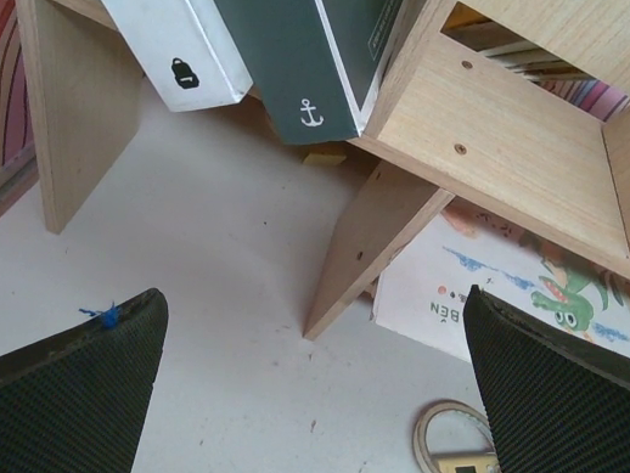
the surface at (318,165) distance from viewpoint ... 59.1cm
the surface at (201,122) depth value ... 56.2cm
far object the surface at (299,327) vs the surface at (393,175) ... The surface at (299,327)
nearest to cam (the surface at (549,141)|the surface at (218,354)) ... The surface at (549,141)
